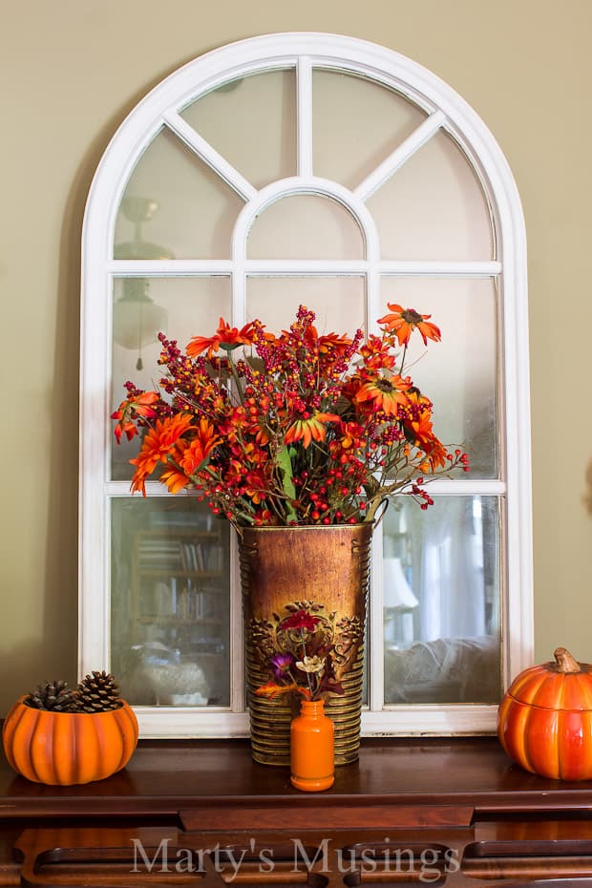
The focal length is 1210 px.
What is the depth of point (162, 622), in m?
1.69
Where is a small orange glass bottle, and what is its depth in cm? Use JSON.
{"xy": [312, 748], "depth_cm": 149.3}
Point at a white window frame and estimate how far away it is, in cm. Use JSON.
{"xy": [374, 267], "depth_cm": 171.1}
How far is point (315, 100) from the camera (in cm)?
173.9
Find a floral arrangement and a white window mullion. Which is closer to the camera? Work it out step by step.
Floral arrangement: pixel (289, 421), depth ≈ 148.8 cm
White window mullion: pixel (302, 266), depth ≈ 170.6 cm
Comparison: 148.8 < 170.6
Answer: floral arrangement
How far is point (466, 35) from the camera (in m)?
1.76
